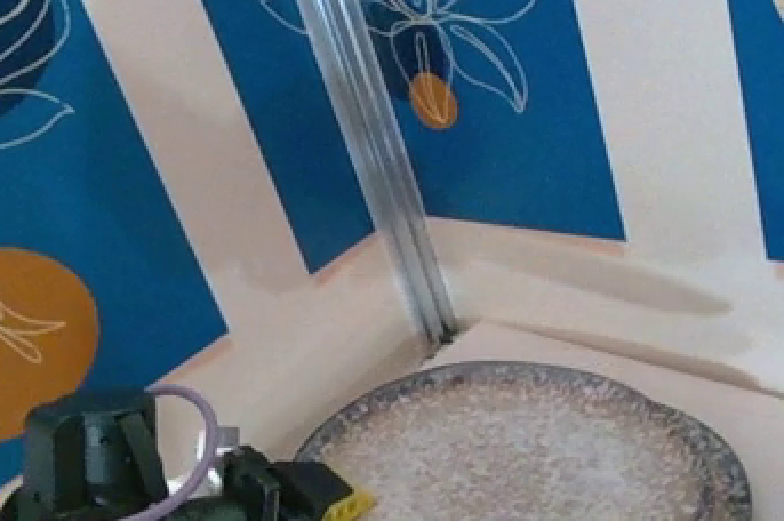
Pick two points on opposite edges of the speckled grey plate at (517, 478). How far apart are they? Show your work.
Real size ≈ 25.5 cm
Opposite edges: (376, 508), (750, 508)
Size in the image = 750 - 376 = 374 px
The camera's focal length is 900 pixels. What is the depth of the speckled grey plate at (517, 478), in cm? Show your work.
Distance = focal length × real size / size in the image = 900 × 25.5 / 374 = 61.4 cm
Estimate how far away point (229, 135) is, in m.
0.855
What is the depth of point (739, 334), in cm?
73.9
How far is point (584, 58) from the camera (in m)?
0.717
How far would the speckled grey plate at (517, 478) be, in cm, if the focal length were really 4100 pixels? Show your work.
Distance = focal length × real size / size in the image = 4100 × 25.5 / 374 = 279.5 cm
